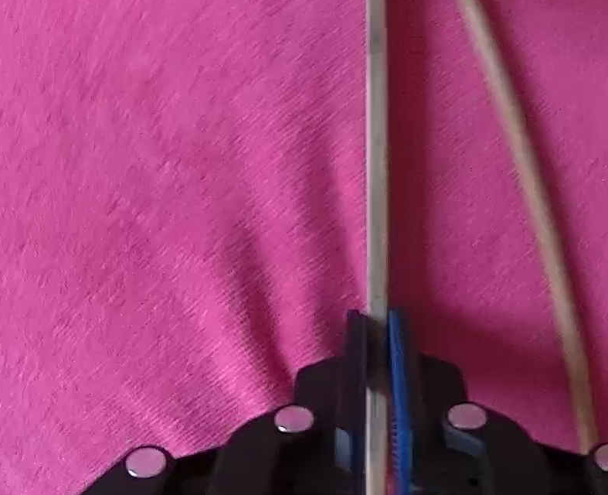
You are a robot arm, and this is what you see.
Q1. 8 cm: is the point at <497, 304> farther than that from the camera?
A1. yes

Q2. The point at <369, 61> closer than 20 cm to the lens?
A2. yes

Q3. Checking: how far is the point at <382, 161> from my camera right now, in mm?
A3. approx. 120 mm

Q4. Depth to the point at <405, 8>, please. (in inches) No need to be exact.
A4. approx. 5 in

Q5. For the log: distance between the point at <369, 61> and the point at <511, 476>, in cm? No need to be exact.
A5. approx. 10 cm

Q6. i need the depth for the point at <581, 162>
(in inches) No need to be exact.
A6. approx. 5 in

